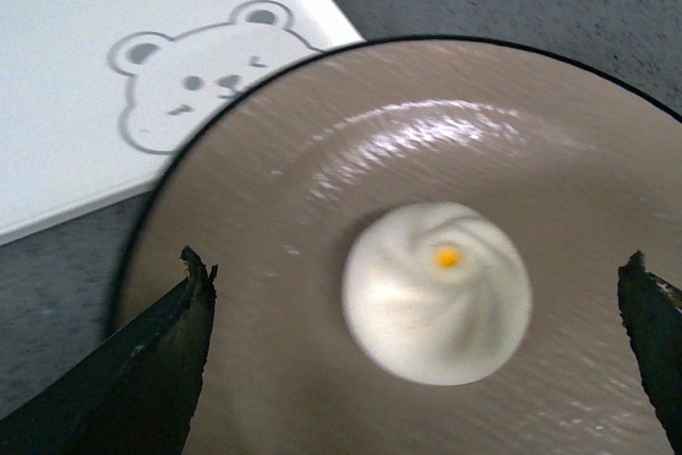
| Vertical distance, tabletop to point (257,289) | 0.033 metres |
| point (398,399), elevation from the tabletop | 0.024 metres |
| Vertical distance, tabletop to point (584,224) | 0.027 metres |
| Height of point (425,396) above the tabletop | 0.024 metres |
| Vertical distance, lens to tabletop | 0.187 metres |
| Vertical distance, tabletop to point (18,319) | 0.000 metres |
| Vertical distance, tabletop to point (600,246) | 0.026 metres |
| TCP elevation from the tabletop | 0.092 metres |
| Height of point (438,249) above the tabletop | 0.059 metres |
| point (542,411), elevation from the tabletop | 0.023 metres |
